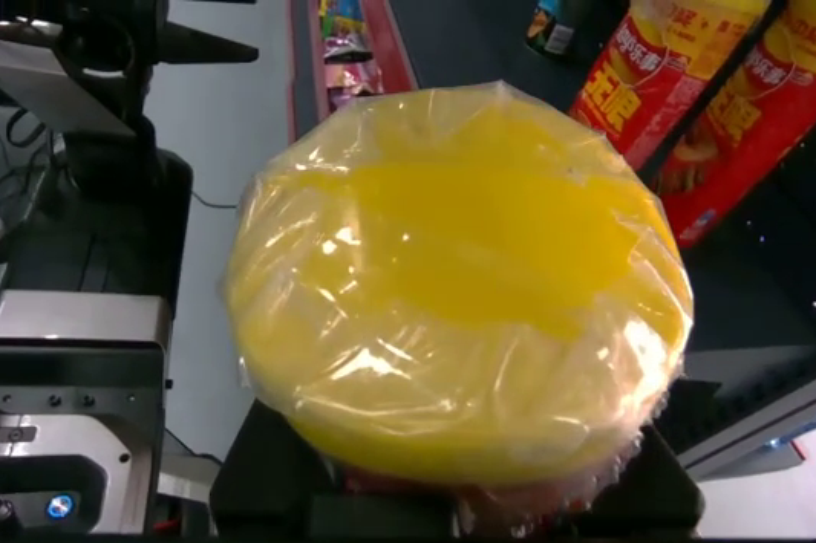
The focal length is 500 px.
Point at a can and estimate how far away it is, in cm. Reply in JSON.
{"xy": [812, 54], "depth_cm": 30.8}
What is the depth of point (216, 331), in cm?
132.3
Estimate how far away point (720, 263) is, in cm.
44.7
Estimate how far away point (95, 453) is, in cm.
38.3
